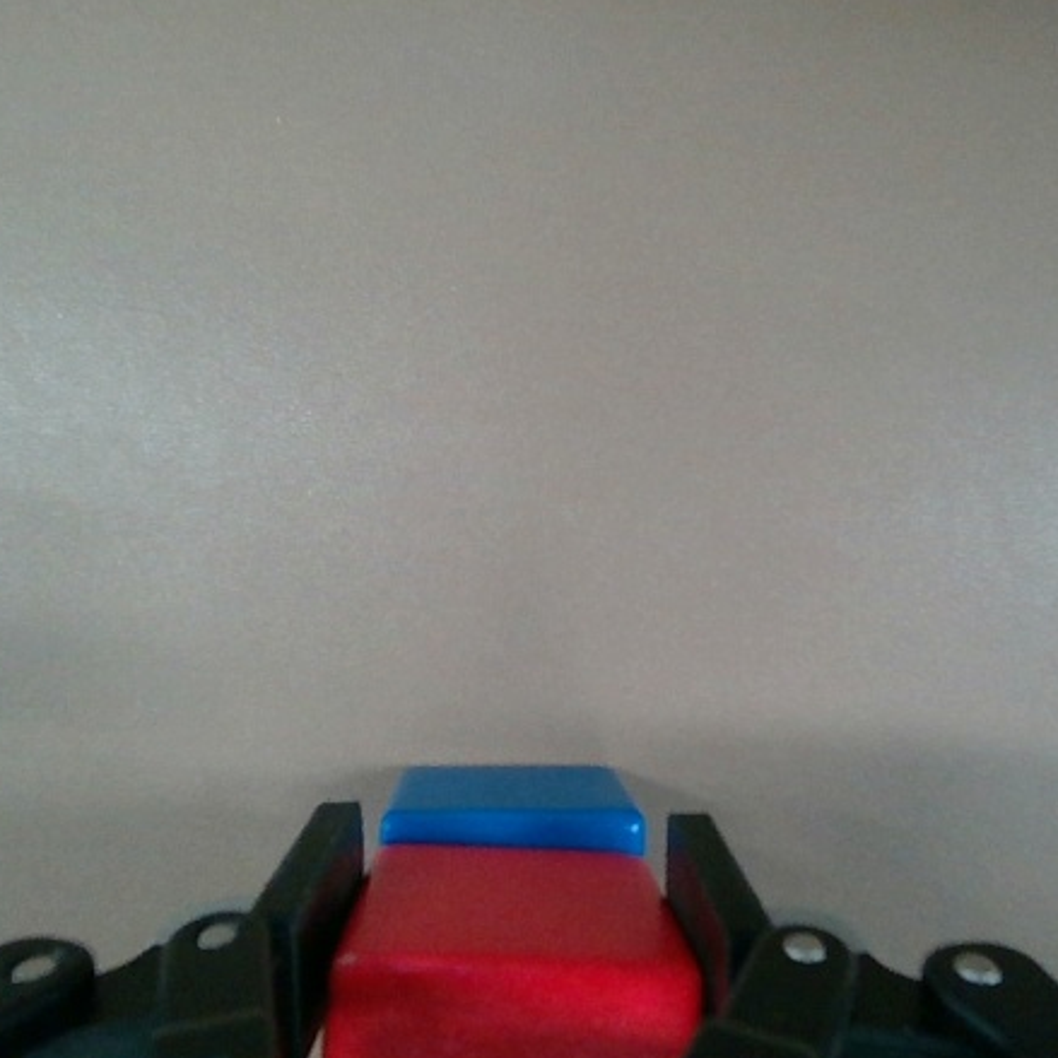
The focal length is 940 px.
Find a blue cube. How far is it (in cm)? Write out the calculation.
Location: (514, 808)
Endpoints: (390, 801), (640, 813)
Span in pixels = √((640 - 390)² + (813 - 801)²) = 250 px
Actual span ≈ 4.9 cm
Distance from the camera = focal length × actual span / span in pixels = 940 × 4.9 / 250 = 18.4 cm
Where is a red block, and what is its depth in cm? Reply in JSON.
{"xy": [509, 986], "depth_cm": 12.5}
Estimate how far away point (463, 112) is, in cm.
23.0
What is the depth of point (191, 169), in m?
0.223
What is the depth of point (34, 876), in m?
0.208
